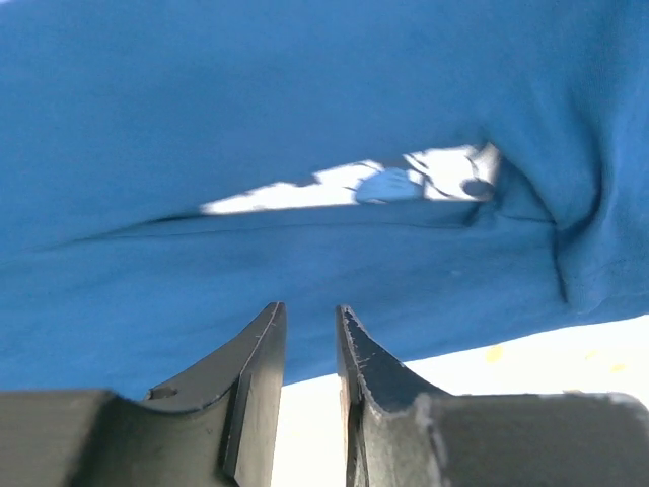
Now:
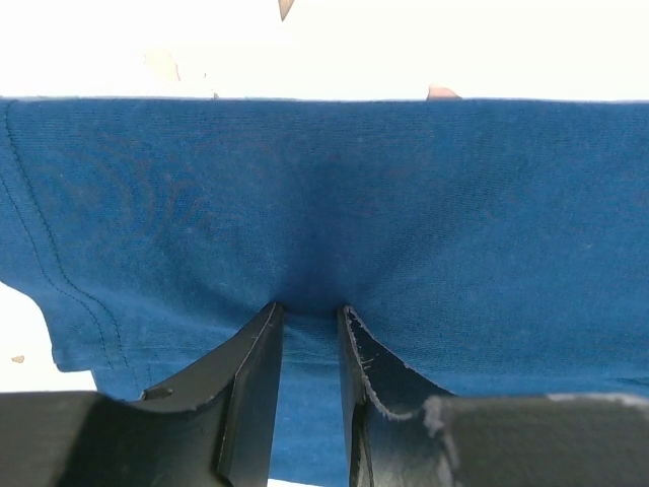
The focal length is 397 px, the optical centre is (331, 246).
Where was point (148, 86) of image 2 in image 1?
out of view
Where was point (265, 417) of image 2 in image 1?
on the gripper
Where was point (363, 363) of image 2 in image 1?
on the gripper
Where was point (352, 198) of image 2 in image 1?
out of view
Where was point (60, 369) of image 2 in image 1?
out of view
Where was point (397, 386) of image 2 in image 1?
on the gripper
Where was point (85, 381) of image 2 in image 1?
out of view
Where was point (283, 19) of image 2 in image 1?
out of view
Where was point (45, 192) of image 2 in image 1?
out of view
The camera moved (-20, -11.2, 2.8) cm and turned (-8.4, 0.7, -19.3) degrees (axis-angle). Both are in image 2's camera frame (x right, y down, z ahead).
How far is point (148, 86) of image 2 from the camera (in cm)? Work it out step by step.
In image 1: out of view, so can't triangulate
Estimated depth ≈ 11.2 cm
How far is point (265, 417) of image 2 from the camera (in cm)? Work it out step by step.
In image 1: it moves with the camera, so can't triangulate
Estimated depth ≈ 10.5 cm
